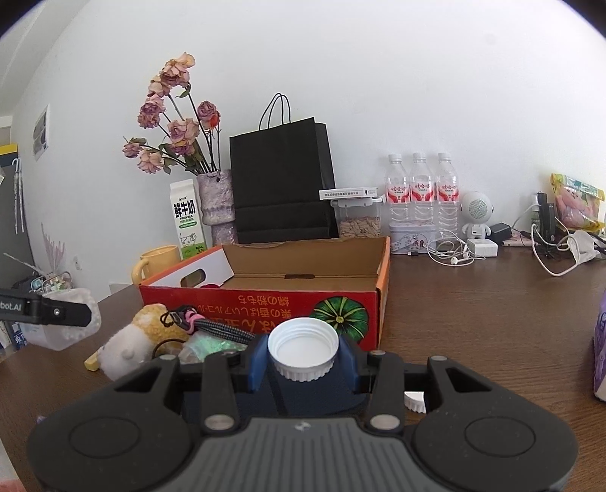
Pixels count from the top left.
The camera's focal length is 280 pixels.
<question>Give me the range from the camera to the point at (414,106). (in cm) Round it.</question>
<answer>Its depth is about 59 centimeters.</answer>
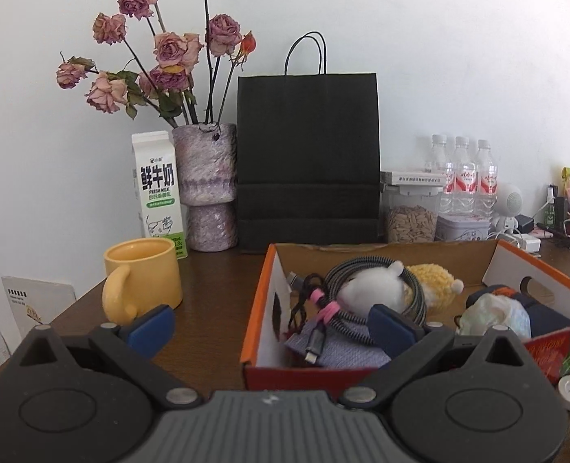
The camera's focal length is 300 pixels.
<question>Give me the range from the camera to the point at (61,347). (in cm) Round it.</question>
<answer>Its depth is about 7 centimeters.</answer>
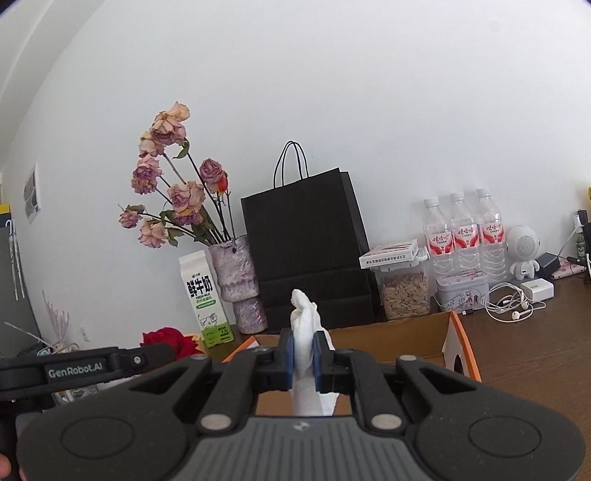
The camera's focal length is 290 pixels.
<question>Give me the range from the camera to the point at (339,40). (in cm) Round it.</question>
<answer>Its depth is about 63 centimeters.</answer>
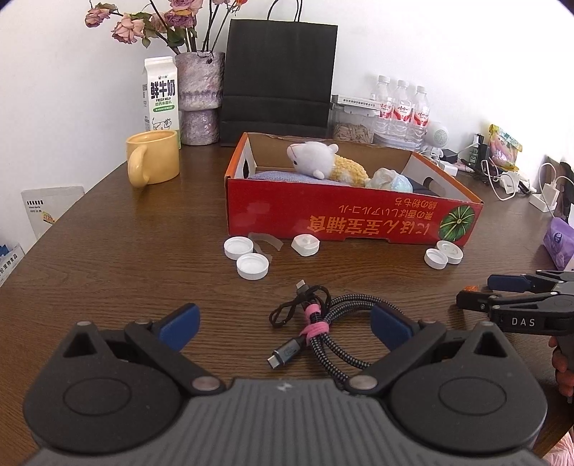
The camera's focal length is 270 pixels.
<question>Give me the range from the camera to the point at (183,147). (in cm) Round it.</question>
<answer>Its depth is about 60 centimeters.</answer>
